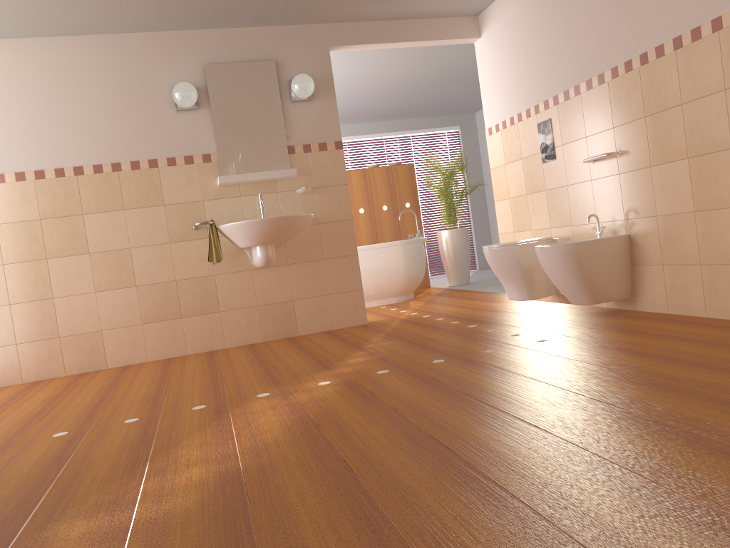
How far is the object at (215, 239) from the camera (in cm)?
435.6
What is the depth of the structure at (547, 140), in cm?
432.8
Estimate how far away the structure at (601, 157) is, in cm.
374.4
